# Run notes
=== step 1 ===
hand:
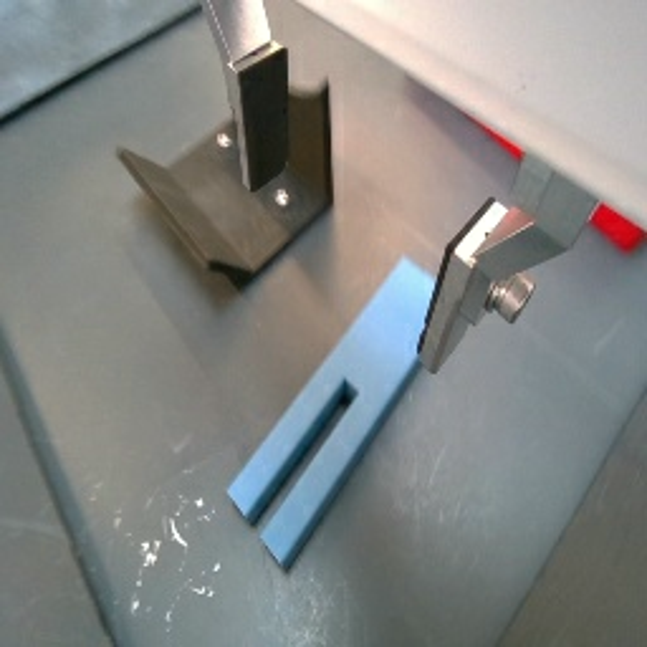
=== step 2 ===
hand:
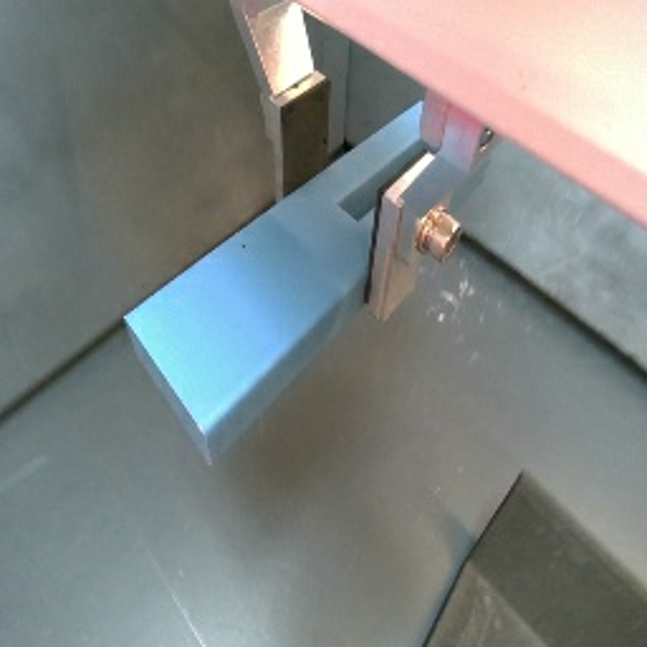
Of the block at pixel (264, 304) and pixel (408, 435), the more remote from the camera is pixel (408, 435).
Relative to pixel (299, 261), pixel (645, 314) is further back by 4 inches.
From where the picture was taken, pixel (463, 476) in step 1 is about 8 inches away.
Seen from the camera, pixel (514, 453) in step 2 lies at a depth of 9 inches.
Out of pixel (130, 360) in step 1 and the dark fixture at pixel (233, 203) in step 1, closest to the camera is pixel (130, 360) in step 1.
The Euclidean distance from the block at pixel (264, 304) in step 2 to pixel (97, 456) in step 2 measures 6 inches.
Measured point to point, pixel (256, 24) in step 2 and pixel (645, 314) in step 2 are 10 inches apart.
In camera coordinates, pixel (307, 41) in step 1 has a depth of 16 inches.
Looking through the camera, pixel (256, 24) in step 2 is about 4 inches away.
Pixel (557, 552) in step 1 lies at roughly 7 inches from the camera.
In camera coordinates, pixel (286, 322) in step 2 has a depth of 5 inches.
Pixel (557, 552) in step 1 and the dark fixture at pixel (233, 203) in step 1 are 10 inches apart.
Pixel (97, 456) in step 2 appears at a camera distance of 8 inches.
